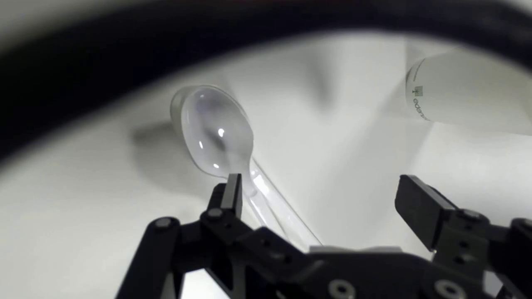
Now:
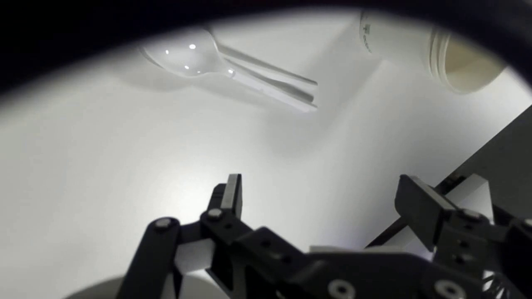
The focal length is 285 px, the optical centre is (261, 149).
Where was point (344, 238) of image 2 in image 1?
out of view
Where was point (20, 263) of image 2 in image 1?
out of view
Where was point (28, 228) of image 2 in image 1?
out of view
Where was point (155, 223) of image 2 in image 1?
on the gripper
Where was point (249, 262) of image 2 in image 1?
on the gripper
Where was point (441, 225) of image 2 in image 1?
on the gripper
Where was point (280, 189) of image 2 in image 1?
out of view
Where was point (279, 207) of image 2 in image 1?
out of view
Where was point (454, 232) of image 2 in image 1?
on the gripper
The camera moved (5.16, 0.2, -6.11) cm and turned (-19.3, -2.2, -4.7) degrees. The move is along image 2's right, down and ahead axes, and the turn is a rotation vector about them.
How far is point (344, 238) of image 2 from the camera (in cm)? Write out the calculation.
In image 1: out of view, so can't triangulate
Estimated depth ≈ 40.7 cm
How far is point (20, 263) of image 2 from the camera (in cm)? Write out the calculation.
In image 1: out of view, so can't triangulate
Estimated depth ≈ 24.6 cm
